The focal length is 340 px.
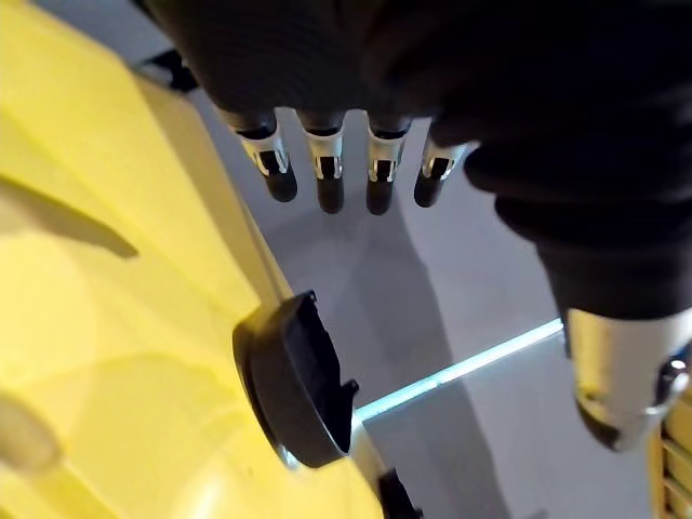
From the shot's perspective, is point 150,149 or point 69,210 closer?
point 69,210

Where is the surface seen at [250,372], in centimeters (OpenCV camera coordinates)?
(-9.1, 8.3, 29.7)

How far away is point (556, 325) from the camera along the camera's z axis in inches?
39.35

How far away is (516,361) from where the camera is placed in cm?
101.4

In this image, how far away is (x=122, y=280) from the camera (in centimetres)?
19.9

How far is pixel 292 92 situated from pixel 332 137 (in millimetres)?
85

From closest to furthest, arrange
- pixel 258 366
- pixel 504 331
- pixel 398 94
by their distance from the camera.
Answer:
pixel 398 94 → pixel 258 366 → pixel 504 331

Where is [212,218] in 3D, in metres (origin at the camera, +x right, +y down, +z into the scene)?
(-0.159, -0.067, 0.380)

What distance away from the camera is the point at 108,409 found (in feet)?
0.508

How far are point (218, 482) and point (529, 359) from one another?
40.39 inches

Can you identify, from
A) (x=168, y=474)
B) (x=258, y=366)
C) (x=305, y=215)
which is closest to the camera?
(x=168, y=474)

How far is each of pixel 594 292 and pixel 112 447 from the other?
7.60 inches

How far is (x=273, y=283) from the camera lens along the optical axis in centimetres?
48.5

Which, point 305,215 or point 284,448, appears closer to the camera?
point 284,448

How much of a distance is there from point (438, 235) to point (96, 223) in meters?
0.745

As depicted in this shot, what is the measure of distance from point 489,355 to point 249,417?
2.859 ft

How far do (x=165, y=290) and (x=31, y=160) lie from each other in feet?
0.326

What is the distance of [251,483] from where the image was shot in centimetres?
23.2

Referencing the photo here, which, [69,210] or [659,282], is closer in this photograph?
[659,282]

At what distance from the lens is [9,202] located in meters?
0.151

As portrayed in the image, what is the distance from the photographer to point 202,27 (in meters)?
0.063

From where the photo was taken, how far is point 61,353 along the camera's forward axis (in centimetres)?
14.5

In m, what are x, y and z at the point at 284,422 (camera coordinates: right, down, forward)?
(-0.058, 0.121, 0.285)
